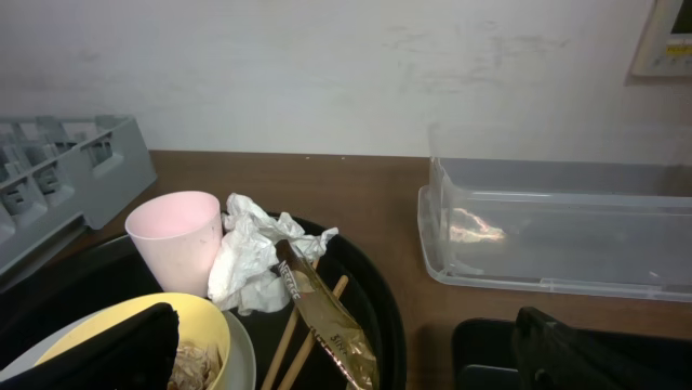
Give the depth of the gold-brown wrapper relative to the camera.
26.7 cm.

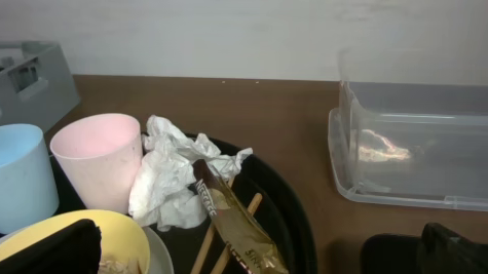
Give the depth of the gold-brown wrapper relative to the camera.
26.2 cm.

